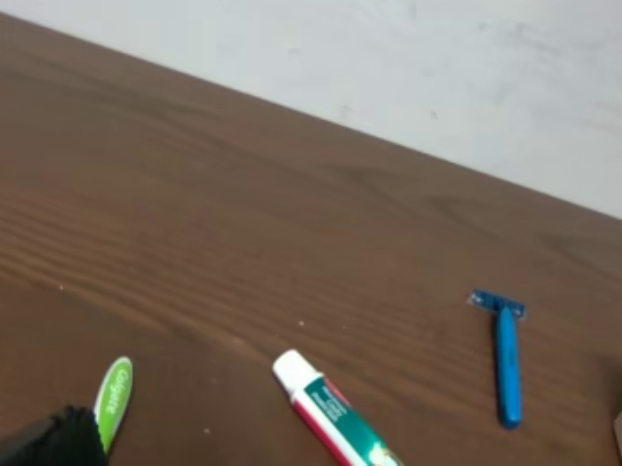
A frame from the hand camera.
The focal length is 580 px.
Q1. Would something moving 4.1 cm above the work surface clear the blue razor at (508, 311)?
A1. Yes

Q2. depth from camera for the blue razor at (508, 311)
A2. 39.2 cm

